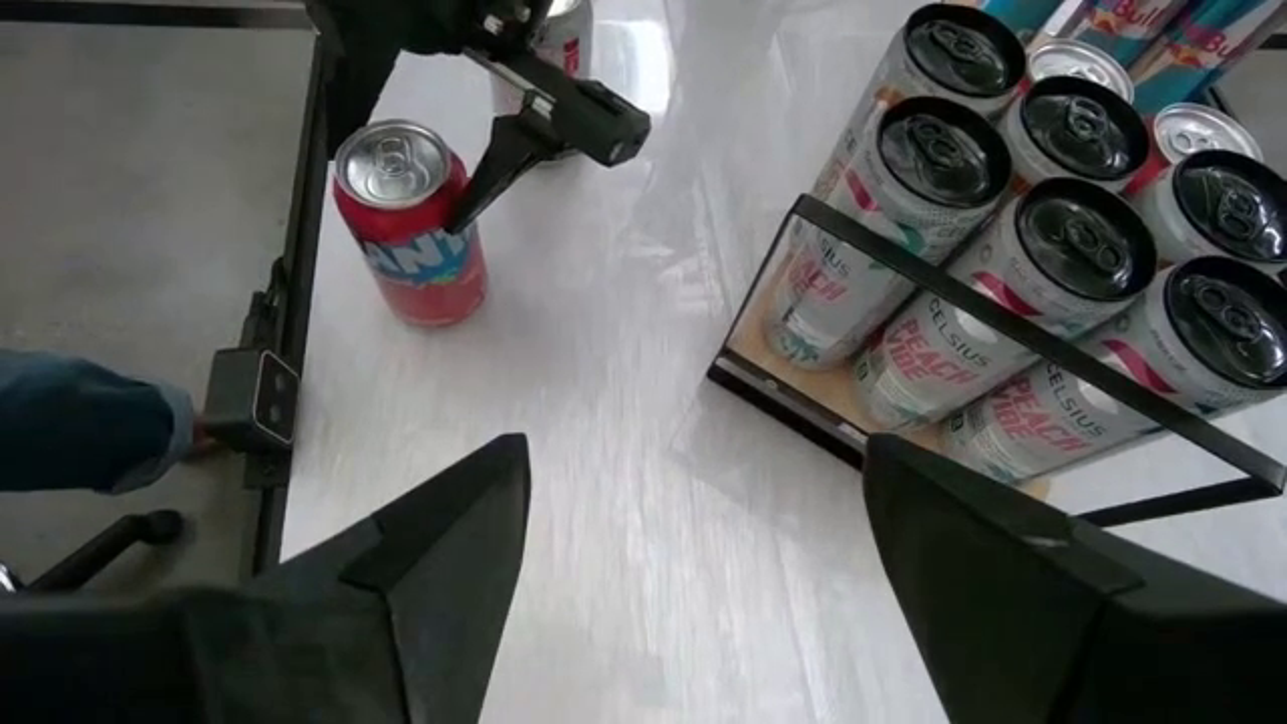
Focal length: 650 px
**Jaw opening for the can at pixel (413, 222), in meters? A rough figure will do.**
0.06 meters

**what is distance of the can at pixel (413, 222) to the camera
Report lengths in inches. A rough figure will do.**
12 inches

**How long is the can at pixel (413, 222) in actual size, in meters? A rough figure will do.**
0.12 meters

